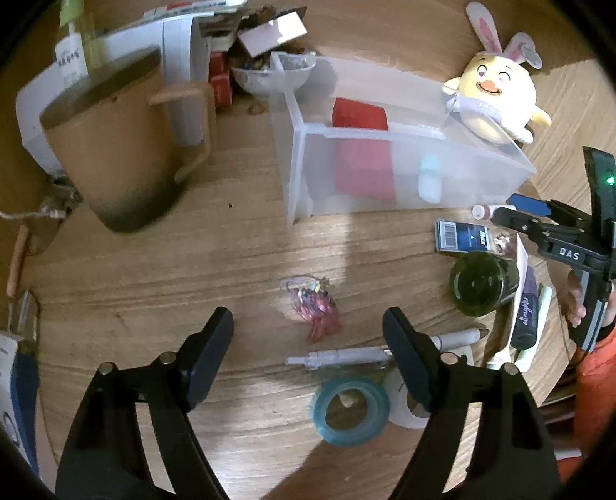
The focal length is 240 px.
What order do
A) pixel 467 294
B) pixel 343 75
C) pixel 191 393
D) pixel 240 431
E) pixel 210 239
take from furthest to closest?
pixel 343 75 > pixel 210 239 > pixel 467 294 > pixel 240 431 > pixel 191 393

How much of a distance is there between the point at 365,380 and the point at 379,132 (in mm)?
126

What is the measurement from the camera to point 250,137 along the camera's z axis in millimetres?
213

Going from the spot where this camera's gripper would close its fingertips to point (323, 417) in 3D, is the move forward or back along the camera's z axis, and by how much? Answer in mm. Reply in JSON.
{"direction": "back", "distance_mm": 37}

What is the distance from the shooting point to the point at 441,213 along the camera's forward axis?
0.625 feet

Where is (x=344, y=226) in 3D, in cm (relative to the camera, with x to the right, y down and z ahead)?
(2.7, -1.6, 16.9)

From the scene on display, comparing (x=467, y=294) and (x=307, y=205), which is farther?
(x=307, y=205)

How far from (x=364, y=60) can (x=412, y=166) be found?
290mm

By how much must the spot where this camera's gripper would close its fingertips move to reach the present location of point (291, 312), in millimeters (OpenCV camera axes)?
(-9, 3, 3)

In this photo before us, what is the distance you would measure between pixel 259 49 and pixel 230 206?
18.9 centimetres

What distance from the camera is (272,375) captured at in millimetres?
114

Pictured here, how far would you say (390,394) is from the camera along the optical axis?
0.097 m

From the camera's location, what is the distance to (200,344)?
0.251 feet

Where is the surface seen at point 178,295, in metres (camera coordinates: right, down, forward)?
(-0.080, 0.029, 0.129)

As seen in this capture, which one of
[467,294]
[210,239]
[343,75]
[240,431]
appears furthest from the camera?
[343,75]

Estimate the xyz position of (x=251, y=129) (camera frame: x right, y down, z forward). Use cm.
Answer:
(-5.9, -12.4, 22.1)

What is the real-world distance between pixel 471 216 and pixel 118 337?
31.3 cm

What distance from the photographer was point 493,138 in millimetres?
270

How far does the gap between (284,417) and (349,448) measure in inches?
1.65

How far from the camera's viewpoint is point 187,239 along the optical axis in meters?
0.149

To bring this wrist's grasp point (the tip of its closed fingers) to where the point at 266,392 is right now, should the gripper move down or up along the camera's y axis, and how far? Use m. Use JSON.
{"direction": "down", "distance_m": 0.042}

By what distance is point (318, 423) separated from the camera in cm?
9.0

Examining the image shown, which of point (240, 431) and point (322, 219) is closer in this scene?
point (240, 431)

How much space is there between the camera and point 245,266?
0.145 m

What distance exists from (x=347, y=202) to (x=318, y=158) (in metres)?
0.053

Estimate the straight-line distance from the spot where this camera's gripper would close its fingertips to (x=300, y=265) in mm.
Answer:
31

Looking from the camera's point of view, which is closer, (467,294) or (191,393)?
(191,393)
